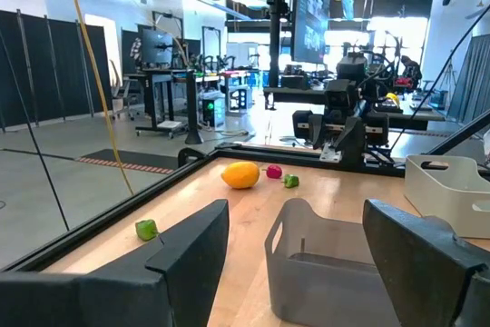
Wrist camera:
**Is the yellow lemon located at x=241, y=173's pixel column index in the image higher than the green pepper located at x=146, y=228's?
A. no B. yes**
B

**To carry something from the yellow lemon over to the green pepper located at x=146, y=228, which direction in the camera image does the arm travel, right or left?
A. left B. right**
A

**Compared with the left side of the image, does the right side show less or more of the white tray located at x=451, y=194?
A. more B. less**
A

